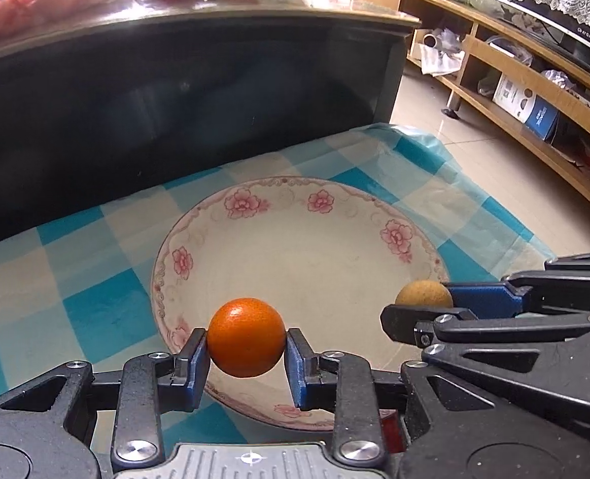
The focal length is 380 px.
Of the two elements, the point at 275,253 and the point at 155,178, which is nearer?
the point at 275,253

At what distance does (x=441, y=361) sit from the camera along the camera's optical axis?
0.101 metres

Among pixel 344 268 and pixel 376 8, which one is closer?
pixel 344 268

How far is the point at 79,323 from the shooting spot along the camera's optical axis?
199 millimetres

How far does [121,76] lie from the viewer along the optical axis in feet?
0.722

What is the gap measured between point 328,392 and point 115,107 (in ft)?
0.760

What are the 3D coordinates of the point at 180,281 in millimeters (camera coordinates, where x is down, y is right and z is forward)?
(24, -65, 209)

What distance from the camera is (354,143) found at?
0.367m

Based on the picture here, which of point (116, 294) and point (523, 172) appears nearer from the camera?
point (116, 294)

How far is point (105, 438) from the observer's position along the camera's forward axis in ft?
0.505

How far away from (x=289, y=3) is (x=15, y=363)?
0.320 m

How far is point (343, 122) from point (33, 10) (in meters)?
0.299

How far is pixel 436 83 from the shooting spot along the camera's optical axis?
137.3 centimetres

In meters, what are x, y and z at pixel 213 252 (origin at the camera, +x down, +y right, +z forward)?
(0.008, -0.051, 0.235)

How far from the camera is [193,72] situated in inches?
9.83

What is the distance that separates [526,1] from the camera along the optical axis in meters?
0.878

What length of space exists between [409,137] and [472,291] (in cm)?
24.8

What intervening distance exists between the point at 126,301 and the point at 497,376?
205 millimetres

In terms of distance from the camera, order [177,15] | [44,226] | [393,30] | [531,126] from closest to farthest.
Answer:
[177,15], [44,226], [393,30], [531,126]

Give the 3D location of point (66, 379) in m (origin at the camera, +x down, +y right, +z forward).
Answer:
(0.036, -0.057, 0.079)

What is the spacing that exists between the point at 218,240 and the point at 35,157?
0.145 metres

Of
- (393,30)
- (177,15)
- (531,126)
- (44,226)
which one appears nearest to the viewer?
(177,15)

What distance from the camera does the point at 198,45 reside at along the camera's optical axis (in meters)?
0.236
